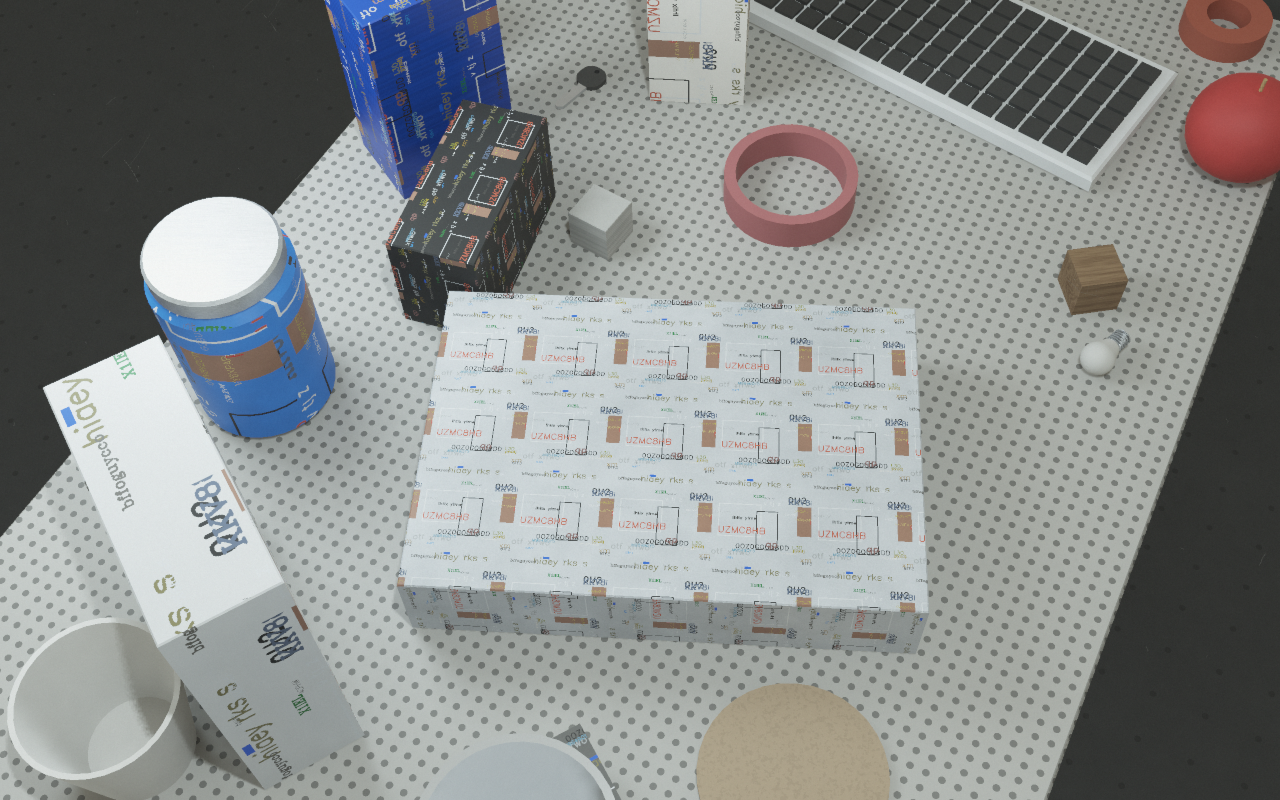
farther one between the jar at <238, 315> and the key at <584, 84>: key
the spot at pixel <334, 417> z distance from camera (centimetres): 91
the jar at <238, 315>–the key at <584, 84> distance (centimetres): 37
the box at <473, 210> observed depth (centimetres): 90
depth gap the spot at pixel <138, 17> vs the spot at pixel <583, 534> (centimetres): 139
